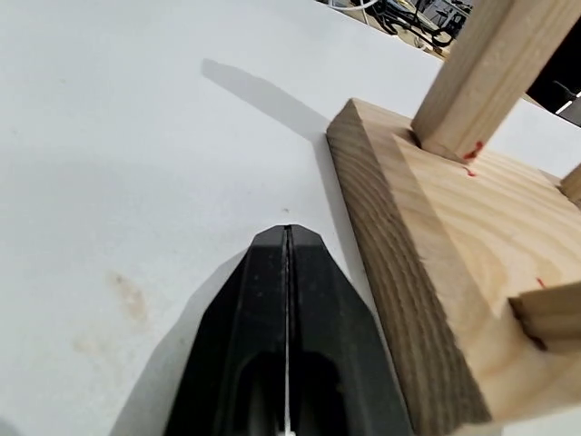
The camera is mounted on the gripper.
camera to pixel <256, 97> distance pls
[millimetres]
Depth: 167 mm.
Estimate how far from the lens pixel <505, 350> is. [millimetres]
76 mm.
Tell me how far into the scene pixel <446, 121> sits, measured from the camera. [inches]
It's roughly 5.8 in from the lens.
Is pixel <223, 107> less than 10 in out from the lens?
yep
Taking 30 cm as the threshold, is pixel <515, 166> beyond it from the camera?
nope
